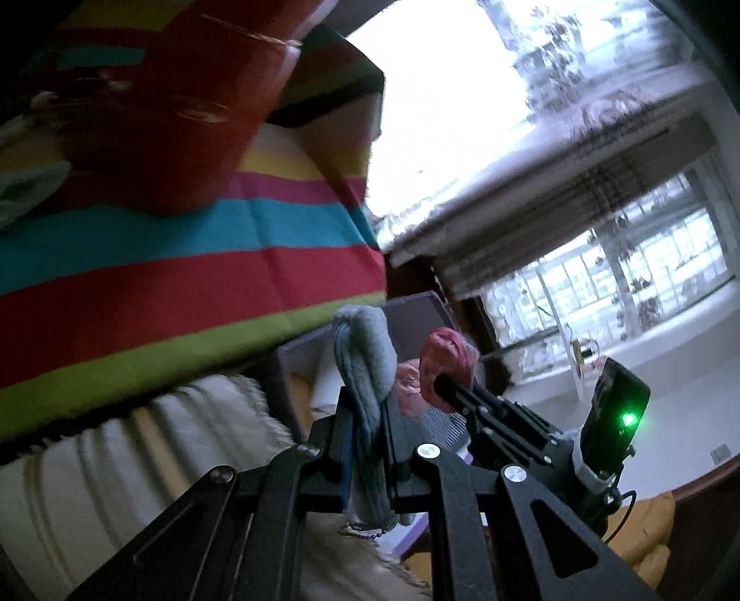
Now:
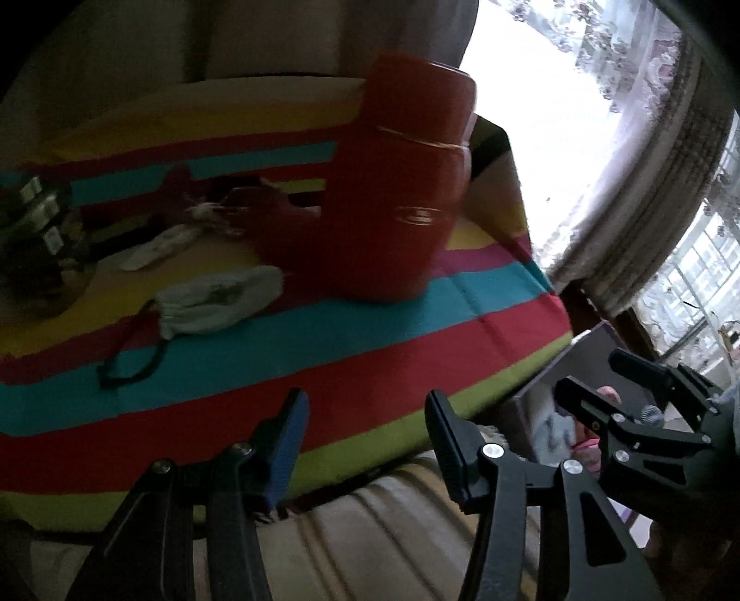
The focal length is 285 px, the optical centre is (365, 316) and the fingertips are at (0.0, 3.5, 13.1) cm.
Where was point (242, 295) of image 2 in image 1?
[30, 191]
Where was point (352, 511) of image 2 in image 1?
[68, 457]
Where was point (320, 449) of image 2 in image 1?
[54, 372]
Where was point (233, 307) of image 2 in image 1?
[20, 204]
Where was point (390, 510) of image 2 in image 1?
[100, 462]
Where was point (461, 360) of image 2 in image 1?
[224, 293]
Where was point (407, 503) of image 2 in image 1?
[117, 456]
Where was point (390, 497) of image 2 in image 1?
[103, 447]
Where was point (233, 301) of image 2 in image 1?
[24, 198]
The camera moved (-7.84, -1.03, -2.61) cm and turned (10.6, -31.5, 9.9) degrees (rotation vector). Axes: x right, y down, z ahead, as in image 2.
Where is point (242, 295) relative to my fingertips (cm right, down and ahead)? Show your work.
Same point in image 1: (30, 191)
Lens distortion: too large to triangulate
Estimated depth ≈ 24.4 cm
Right of the camera ≈ -11.3 cm
Down from the camera ≈ -2.0 cm
Offset = (right, down, depth) - fingertips = (-11.3, -2.0, 24.4) - (0.0, 3.5, 13.1) = (-11.3, -5.5, 11.3) cm
Between the fingers? no
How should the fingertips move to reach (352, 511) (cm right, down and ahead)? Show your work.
Same point in image 1: (68, 457)
Lens distortion: too large to triangulate
Estimated depth ≈ 14.8 cm
Right of the camera ≈ -0.8 cm
Down from the camera ≈ 12.2 cm
Offset = (right, down, depth) - fingertips = (-0.8, 12.2, 14.8) - (0.0, 3.5, 13.1) = (-0.8, 8.7, 1.7) cm
Between the fingers? no
